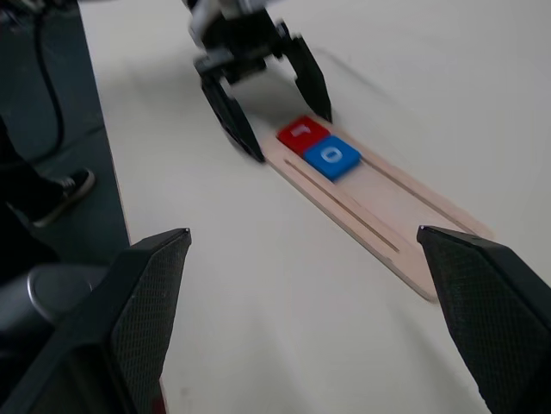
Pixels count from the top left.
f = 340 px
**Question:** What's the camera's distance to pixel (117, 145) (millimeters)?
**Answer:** Around 296 mm.

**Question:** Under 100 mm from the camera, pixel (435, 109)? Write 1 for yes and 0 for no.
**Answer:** 0

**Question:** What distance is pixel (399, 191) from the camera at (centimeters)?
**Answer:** It's roughly 22.3 cm from the lens.

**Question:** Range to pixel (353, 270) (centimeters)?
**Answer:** Pixel (353, 270) sits about 19.7 cm away.

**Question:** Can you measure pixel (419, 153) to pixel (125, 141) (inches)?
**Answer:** About 9.5 in apart.

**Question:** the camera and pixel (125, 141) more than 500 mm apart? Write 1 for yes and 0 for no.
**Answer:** 0

